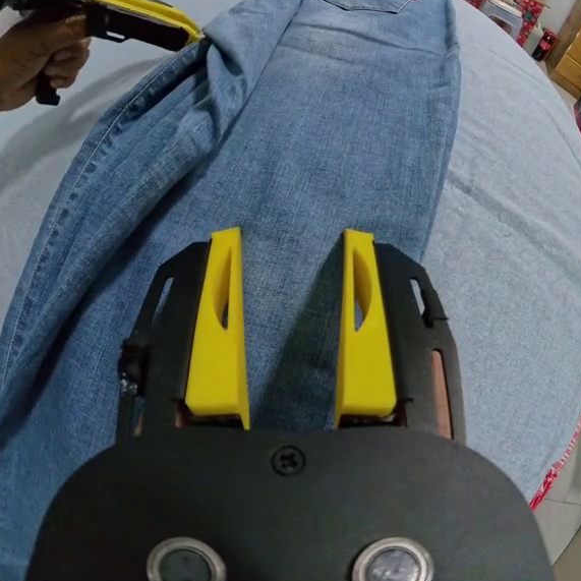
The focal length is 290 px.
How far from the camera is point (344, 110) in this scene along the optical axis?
22.7 cm

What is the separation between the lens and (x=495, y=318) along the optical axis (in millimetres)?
185

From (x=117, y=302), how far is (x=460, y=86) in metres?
0.415

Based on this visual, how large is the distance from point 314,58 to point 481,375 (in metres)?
0.340

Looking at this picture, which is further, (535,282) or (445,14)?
(445,14)

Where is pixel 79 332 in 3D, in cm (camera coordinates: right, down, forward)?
(-15.1, 3.5, 17.4)

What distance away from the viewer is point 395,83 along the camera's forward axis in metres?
0.236

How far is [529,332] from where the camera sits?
181 millimetres

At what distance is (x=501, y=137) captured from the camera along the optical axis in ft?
0.752

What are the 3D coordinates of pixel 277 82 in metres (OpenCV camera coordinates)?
(-0.013, -0.203, 0.233)

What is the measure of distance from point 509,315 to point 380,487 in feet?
0.676

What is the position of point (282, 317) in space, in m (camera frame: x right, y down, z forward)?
(-0.005, 0.017, 0.181)

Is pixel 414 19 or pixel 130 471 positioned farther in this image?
pixel 414 19

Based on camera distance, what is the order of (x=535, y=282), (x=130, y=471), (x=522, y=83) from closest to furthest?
(x=130, y=471)
(x=535, y=282)
(x=522, y=83)

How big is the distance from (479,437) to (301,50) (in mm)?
401

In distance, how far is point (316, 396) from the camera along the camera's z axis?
0.169 meters

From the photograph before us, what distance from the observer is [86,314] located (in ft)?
0.583

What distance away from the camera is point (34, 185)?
22.0 centimetres

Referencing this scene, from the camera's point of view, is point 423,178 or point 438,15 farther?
point 438,15

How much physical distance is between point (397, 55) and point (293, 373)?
352 mm

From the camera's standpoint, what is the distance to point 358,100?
0.231 meters

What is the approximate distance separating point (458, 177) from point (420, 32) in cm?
25.6

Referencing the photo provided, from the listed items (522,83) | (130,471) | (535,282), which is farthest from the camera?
(522,83)
